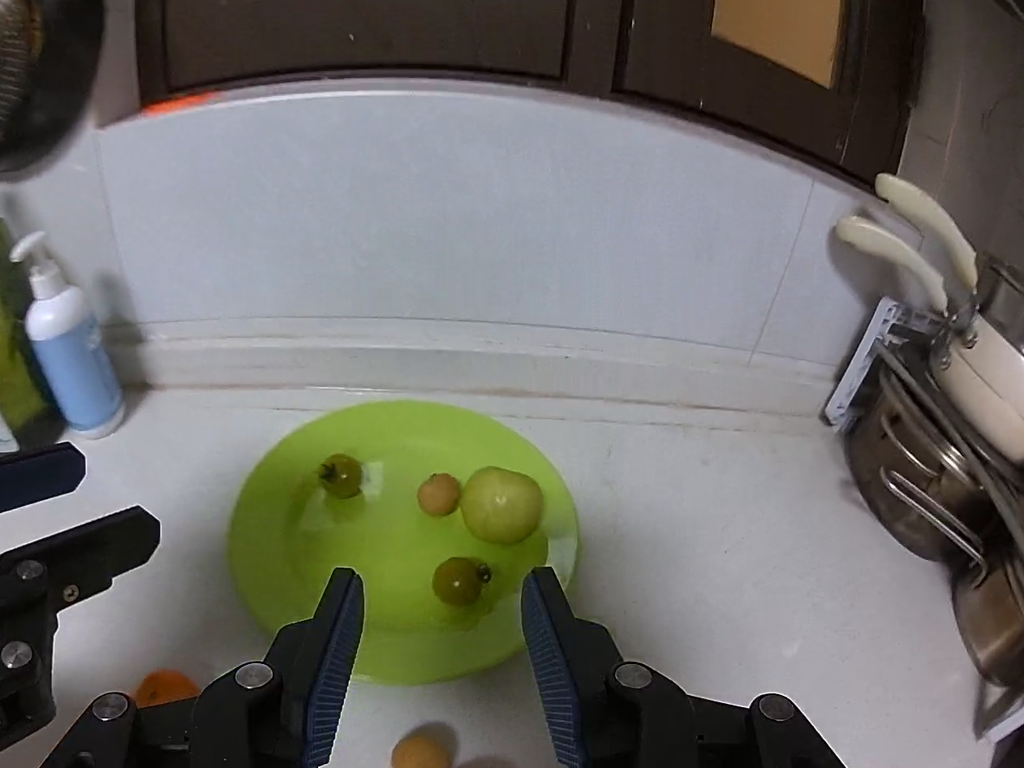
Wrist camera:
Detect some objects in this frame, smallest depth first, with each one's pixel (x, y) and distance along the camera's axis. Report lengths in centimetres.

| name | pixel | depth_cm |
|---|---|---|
| green plate | [286, 537] | 30.5 |
| small brown longan | [439, 496] | 31.9 |

